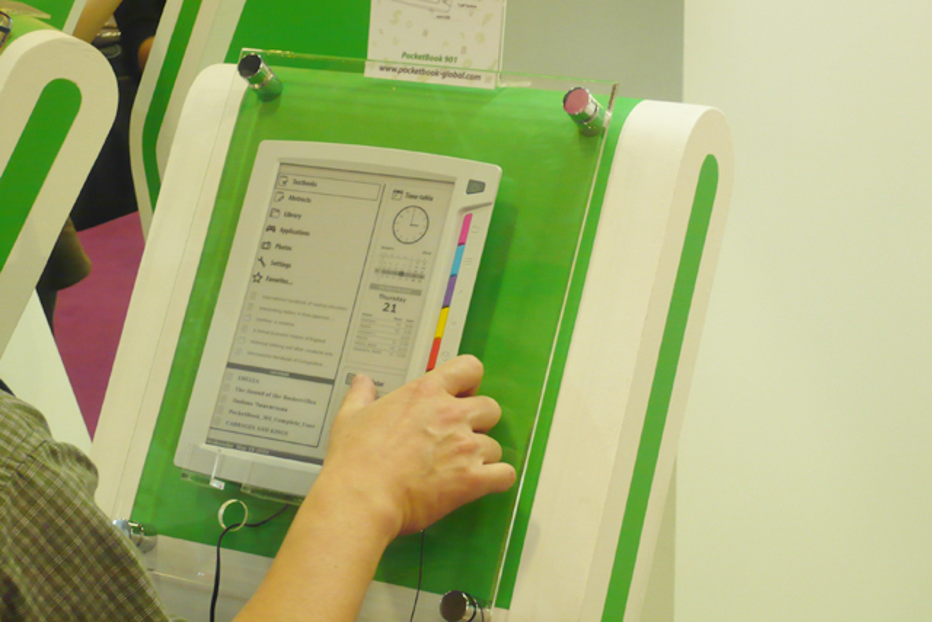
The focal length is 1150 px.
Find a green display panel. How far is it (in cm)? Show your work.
Location: (500, 293)
Edge pixels: (268, 555), (500, 75)
Size in the image = sqrt((500 - 268)^2 + (555 - 75)^2) = 533 px
Physical size: about 39.3 cm
Depth = focal length * physical size / size in the image = 1150 * 39.3 / 533 = 84.8 cm
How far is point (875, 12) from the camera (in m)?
0.989
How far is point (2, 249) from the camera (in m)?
1.115
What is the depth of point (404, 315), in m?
0.840
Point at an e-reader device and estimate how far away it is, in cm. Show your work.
Location: (329, 299)
Edge pixels: (207, 474), (431, 156)
Size in the image = sqrt((431 - 207)^2 + (474 - 156)^2) = 389 px
Physical size: about 28.7 cm
Depth = focal length * physical size / size in the image = 1150 * 28.7 / 389 = 84.8 cm
